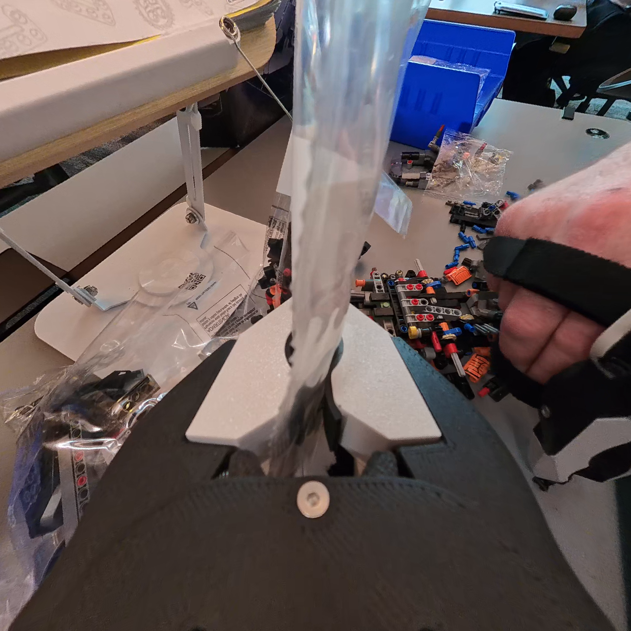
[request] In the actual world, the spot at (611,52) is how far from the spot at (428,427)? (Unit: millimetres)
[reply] 2256 millimetres
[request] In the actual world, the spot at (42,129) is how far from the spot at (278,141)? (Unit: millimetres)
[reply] 389 millimetres
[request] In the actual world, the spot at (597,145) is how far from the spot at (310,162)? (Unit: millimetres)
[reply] 636 millimetres
